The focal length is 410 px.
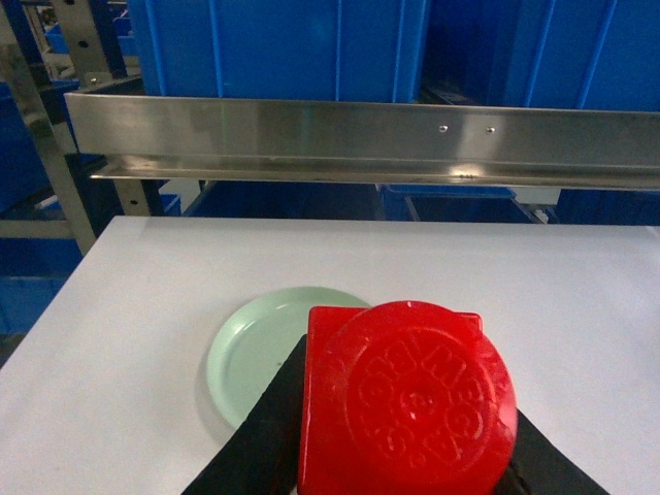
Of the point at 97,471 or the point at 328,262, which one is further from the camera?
the point at 328,262

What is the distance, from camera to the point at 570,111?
486 mm

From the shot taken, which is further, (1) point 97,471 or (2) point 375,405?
(1) point 97,471

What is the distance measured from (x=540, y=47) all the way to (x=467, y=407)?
0.51 meters

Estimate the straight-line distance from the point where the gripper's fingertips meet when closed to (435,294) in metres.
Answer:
0.41

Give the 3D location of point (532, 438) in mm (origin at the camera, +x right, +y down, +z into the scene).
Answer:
(31, 29, 67)

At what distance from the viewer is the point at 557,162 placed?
520mm

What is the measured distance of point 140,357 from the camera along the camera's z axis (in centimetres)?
40.6

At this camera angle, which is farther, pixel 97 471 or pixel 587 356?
pixel 587 356

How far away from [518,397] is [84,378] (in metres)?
0.41

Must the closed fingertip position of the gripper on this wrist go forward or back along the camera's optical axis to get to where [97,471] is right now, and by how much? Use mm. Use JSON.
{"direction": "forward", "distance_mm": 220}

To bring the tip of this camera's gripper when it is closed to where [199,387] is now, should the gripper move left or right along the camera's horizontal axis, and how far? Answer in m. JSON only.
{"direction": "left", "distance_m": 0.138}

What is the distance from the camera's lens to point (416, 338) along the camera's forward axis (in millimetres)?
65

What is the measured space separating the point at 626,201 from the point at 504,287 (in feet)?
1.85

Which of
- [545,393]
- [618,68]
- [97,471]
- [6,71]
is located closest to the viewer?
[97,471]

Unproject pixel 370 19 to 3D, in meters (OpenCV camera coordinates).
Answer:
(0.033, -0.252, 0.432)

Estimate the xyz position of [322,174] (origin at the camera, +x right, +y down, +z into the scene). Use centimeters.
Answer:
(-2.2, -10.6, 52.7)

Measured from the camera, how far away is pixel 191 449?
337mm

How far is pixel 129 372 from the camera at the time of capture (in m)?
0.39

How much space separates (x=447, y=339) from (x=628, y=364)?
18.36 inches

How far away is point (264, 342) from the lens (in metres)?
0.42

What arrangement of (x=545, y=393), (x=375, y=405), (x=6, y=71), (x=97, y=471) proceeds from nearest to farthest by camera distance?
(x=375, y=405) → (x=97, y=471) → (x=545, y=393) → (x=6, y=71)

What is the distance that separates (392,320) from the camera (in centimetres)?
6.8

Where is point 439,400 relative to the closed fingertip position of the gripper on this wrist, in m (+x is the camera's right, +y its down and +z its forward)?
(0.006, -0.001, -0.039)

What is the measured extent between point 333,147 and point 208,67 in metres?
0.17

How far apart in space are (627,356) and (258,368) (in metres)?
0.38

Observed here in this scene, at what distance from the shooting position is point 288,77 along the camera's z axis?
462 mm
